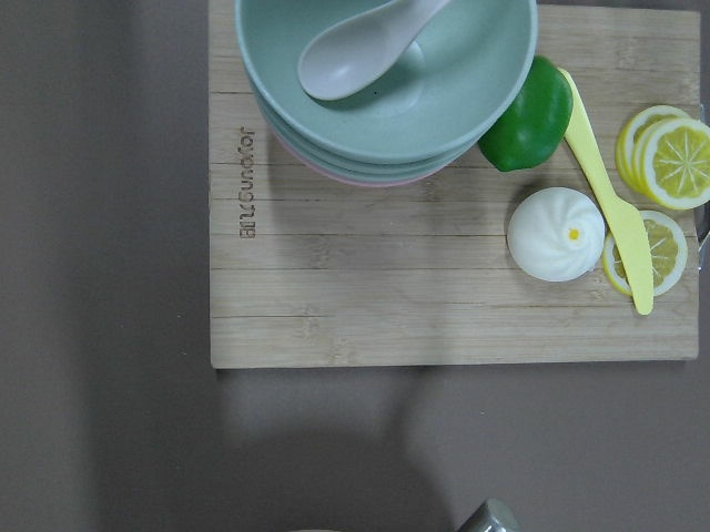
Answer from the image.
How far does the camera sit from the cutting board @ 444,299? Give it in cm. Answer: ~33.9 cm.
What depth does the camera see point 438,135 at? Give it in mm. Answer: ~245 mm.
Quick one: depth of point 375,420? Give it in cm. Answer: ~35.3 cm.
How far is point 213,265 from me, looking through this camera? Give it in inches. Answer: ~12.9 in.
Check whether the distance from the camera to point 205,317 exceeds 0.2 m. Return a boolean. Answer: True
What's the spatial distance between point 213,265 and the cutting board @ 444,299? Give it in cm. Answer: ~15.1 cm.
